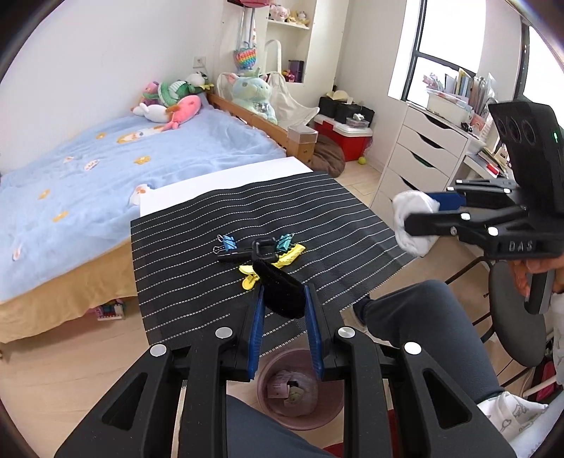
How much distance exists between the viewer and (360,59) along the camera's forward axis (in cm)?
126.3

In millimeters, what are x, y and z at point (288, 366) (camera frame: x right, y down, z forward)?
(9, 377, 557)

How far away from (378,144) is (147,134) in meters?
1.634

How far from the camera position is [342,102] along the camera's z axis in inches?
56.89

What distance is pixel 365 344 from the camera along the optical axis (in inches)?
2.72

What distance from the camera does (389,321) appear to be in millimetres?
408

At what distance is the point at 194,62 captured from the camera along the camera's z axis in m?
0.989

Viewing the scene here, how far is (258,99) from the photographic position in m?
1.044

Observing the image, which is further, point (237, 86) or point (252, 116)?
point (237, 86)

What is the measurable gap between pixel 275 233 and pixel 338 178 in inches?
49.43

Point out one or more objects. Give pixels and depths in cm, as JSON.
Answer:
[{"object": "pink waste bin", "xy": [331, 412], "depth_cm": 38.3}]

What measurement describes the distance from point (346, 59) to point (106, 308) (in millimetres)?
2340

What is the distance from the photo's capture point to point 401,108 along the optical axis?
124.6cm

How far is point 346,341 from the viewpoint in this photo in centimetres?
7.1

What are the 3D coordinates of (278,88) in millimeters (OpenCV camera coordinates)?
(-44, -1046, 1254)

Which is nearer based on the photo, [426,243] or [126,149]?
[426,243]

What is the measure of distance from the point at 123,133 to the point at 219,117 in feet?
1.926

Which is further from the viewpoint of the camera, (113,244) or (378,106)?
(378,106)
